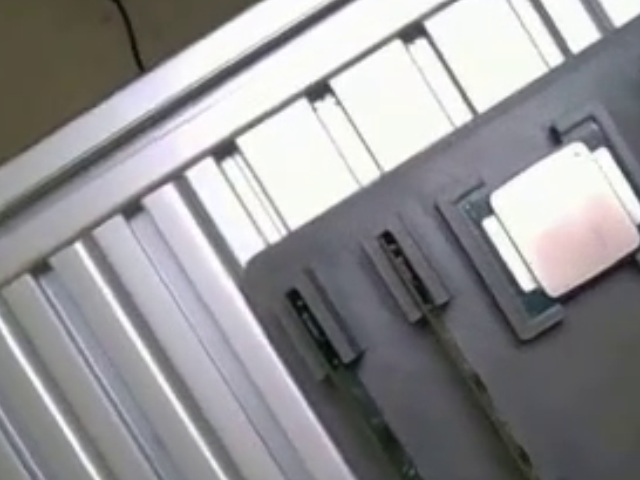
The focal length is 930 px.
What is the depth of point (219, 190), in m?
0.34
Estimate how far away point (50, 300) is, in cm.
34.2
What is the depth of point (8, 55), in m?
1.19
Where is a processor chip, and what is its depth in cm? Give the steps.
Location: (566, 221)
Edges: (503, 258), (627, 182)
Span in pixels = √((627 − 503)² + (258 − 182)²) = 145 px
Physical span ≈ 4.9 cm
Distance from the camera = focal length × physical span / span in pixels = 930 × 4.9 / 145 = 31.4 cm
